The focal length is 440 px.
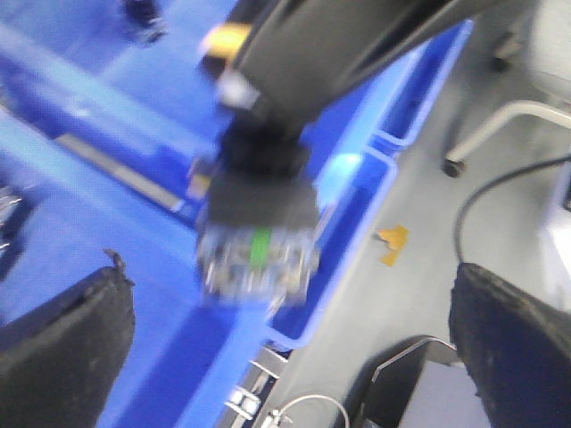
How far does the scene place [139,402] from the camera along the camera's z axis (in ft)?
1.134

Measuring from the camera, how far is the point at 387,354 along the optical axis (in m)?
1.099

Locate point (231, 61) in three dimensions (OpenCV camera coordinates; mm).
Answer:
(-14, -34, 112)

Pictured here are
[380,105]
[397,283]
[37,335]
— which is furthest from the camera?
[397,283]

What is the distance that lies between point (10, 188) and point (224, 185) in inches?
11.52

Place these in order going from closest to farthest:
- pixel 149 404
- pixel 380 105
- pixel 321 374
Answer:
pixel 380 105
pixel 149 404
pixel 321 374

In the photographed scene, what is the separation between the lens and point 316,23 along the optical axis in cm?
9.6

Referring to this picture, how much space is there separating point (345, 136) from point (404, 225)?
1.061 metres

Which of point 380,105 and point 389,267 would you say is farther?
point 389,267

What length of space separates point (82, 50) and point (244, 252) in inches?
15.59

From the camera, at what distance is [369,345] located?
3.637 feet

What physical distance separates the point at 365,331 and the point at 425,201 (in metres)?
0.437

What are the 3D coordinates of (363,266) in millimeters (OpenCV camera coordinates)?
(213, 198, 1204)

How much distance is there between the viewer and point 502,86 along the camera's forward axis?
4.923 feet

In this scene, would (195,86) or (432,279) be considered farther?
(432,279)

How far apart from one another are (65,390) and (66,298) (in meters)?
0.015

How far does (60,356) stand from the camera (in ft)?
0.235

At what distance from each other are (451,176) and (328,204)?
1.202m

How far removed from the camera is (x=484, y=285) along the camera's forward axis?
0.086m

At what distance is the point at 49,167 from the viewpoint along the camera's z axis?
24.0 cm

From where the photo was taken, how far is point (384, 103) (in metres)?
0.283

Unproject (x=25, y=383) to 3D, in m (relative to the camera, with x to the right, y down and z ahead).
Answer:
(-0.038, 0.028, 0.064)

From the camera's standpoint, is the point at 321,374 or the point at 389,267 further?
the point at 389,267
